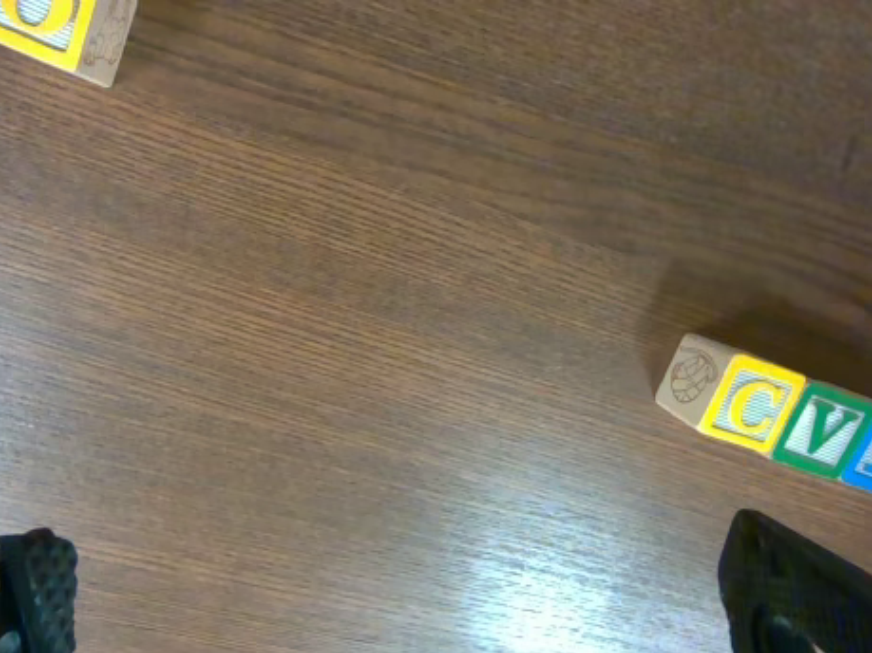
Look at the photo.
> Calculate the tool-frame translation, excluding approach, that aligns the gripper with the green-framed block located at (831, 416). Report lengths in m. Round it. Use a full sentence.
The in-plane displacement from the gripper axis to the green-framed block located at (831, 416) amounts to 0.16 meters right and 0.04 meters down.
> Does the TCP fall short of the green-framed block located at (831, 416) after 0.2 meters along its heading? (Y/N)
N
